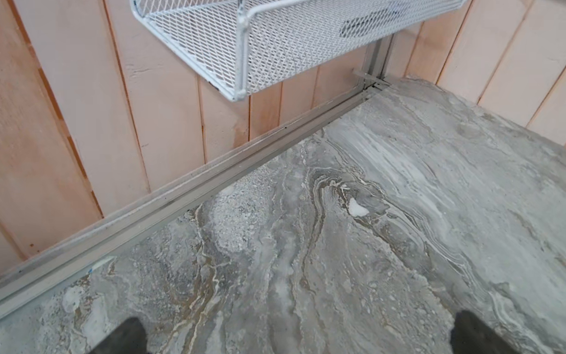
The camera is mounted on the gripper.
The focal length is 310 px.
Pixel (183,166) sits 14.5 inches from the camera.
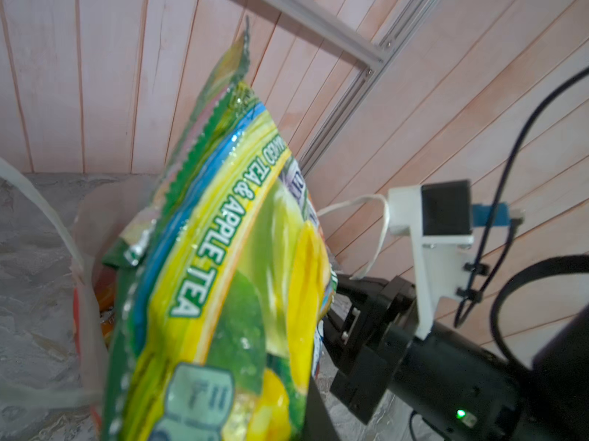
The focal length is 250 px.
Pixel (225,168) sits 2.7 inches from the camera.
